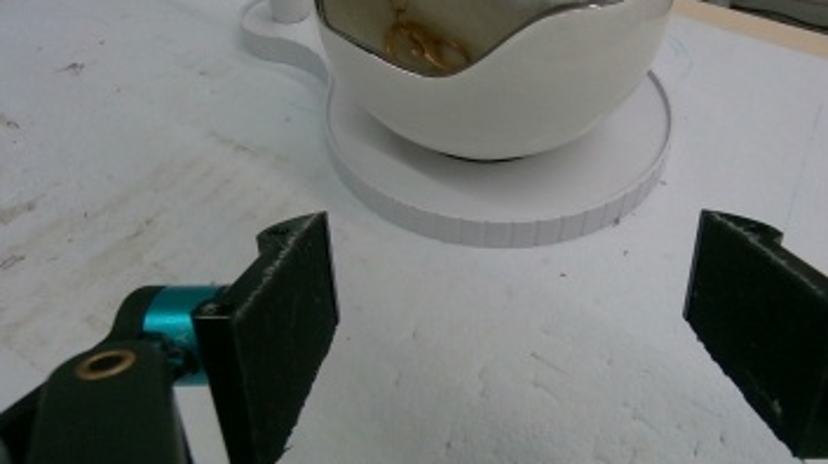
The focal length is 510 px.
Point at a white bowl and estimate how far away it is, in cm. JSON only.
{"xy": [538, 90], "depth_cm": 16.4}
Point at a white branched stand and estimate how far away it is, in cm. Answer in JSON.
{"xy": [535, 200], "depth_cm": 20.8}
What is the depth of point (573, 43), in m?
0.15
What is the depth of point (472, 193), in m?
0.21
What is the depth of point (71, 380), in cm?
6.4
